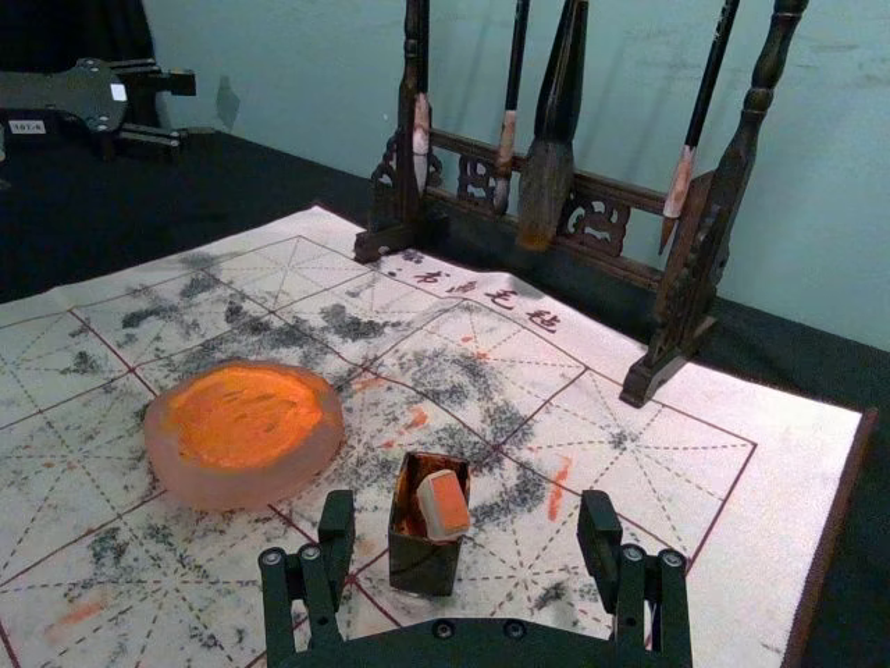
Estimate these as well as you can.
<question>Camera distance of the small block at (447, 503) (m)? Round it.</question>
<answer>I'd say 0.17 meters.</answer>
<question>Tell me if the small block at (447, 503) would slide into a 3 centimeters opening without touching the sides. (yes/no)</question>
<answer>Yes.</answer>
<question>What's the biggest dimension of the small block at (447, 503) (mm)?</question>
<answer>Roughly 23 millimeters at its longest.</answer>
